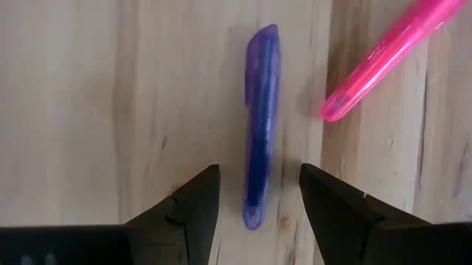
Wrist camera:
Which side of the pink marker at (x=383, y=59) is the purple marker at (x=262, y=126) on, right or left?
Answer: left
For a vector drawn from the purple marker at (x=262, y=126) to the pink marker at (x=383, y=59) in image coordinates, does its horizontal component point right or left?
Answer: right
